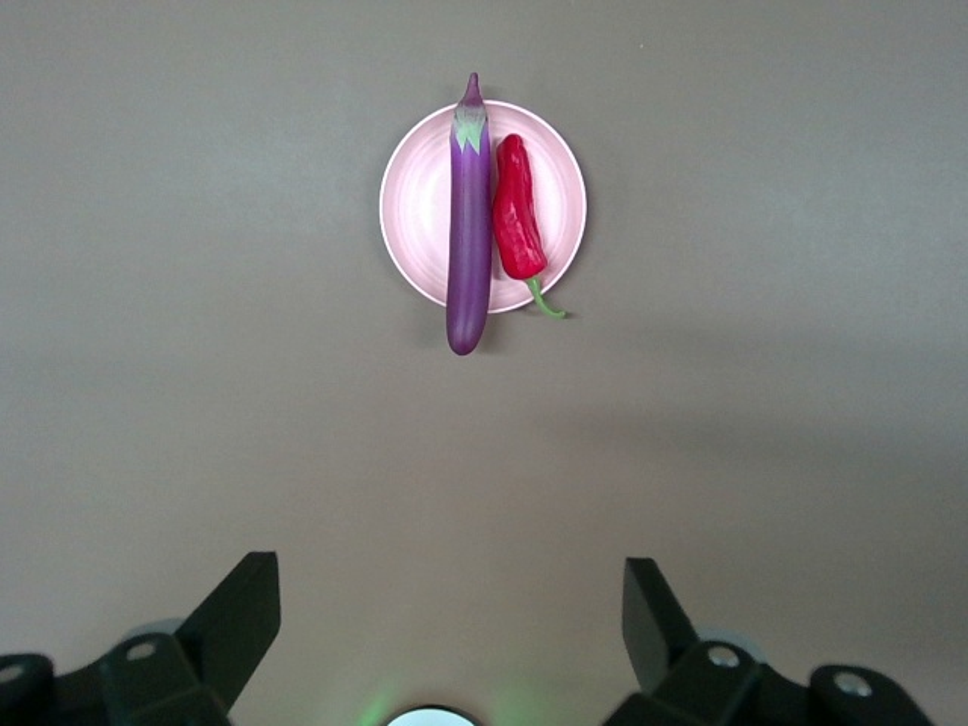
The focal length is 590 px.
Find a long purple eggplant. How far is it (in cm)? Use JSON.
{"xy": [469, 265], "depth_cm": 53.5}
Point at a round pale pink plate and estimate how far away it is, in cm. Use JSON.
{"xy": [415, 189], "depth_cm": 57.9}
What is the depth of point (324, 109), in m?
0.572
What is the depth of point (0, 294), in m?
0.626
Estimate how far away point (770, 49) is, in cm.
53.9
